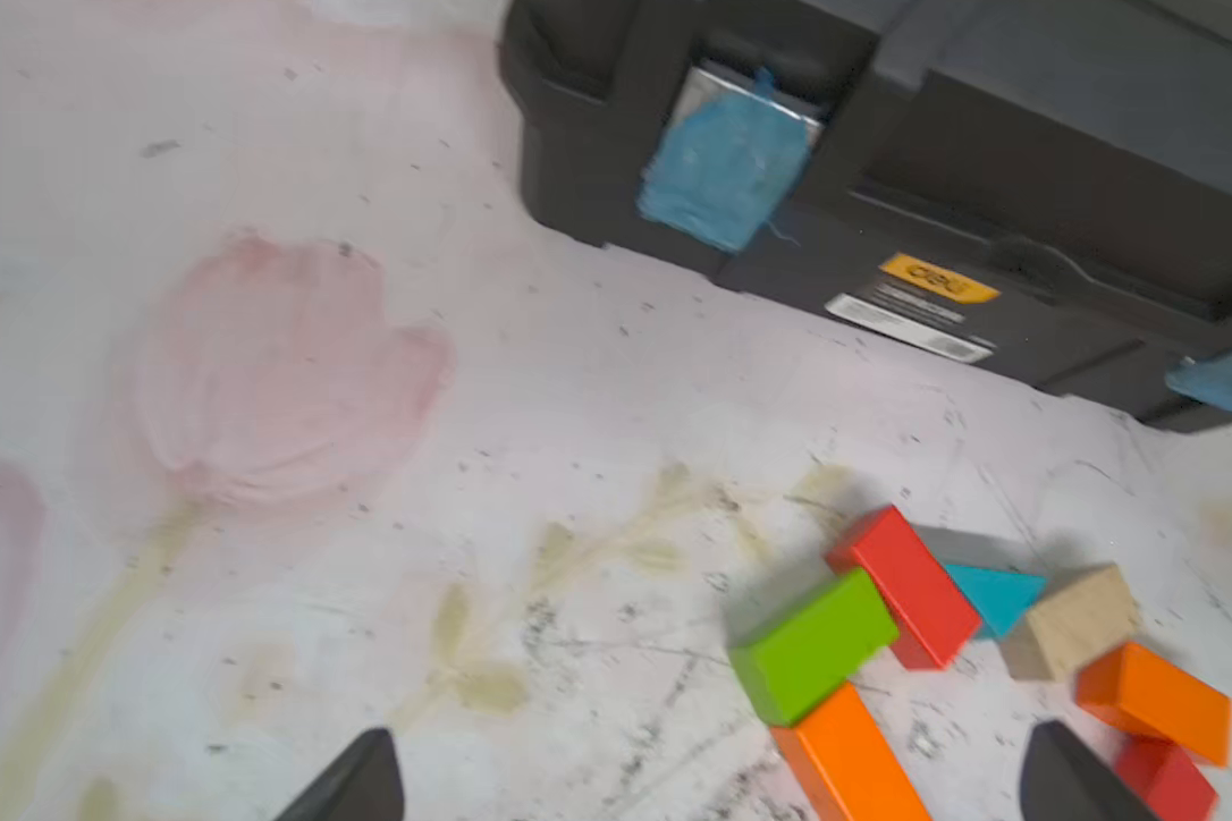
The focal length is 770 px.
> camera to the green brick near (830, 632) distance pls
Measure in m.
About 0.303 m from the camera.
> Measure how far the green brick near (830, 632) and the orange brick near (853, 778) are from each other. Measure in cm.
Around 4.9 cm, point to point.
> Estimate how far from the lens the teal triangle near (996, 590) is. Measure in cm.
Depth: 33.2 cm.
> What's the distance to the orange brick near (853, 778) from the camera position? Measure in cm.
28.5 cm, roughly.
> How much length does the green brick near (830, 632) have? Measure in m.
About 0.065 m, I think.
